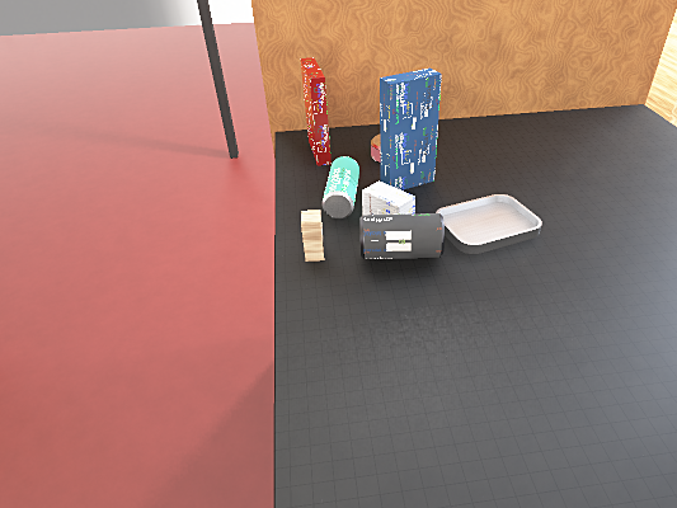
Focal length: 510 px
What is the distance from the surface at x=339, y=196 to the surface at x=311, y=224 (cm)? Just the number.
12.0
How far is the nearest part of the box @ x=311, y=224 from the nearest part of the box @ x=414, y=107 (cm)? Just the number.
19.6
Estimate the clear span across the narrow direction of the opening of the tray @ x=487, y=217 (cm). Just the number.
10.9
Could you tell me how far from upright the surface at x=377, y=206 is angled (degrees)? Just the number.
1
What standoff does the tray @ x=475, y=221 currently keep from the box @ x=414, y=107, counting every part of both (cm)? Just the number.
10.9
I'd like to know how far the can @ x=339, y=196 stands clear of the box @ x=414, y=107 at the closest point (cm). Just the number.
3.9
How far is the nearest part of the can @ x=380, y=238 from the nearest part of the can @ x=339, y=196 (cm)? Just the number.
6.9
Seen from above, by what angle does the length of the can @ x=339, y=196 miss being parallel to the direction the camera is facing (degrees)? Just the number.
9
